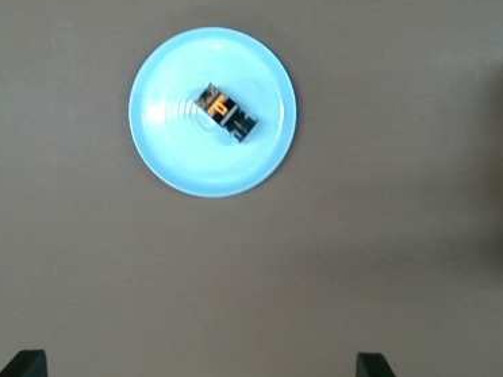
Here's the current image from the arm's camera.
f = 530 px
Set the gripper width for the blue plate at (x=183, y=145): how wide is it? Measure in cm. About 18.5 cm
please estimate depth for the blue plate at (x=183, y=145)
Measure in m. About 0.594 m
